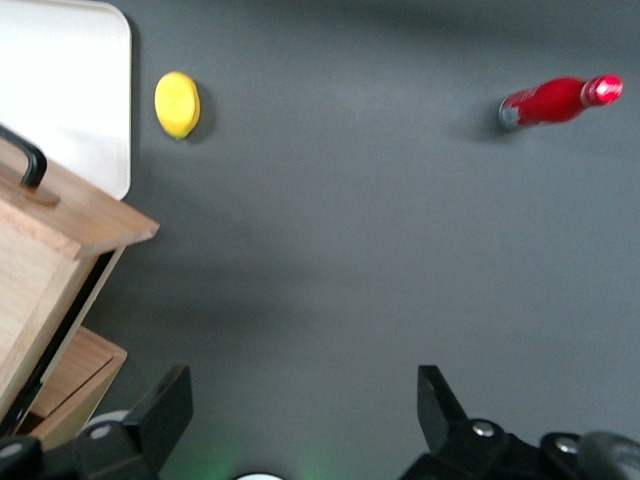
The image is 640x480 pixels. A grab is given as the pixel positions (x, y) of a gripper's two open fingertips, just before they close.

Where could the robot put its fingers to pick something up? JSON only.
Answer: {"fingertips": [[150, 104], [213, 112]]}

